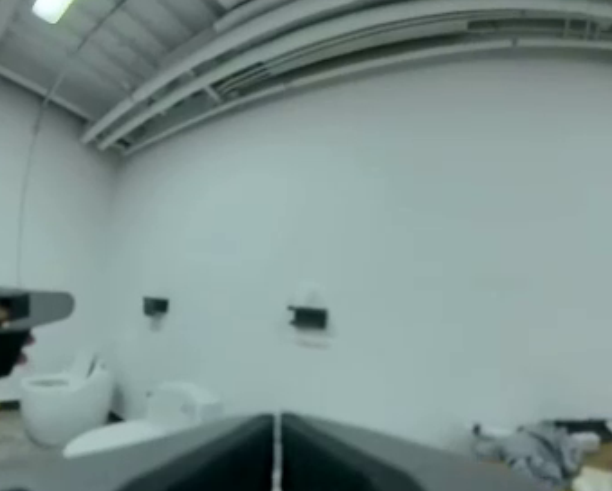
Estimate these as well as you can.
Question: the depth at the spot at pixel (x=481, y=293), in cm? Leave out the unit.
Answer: 103.5

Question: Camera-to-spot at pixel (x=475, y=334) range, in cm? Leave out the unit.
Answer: 99.5

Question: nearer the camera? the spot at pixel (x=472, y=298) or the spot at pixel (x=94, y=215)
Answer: spot at pixel (x=472, y=298)

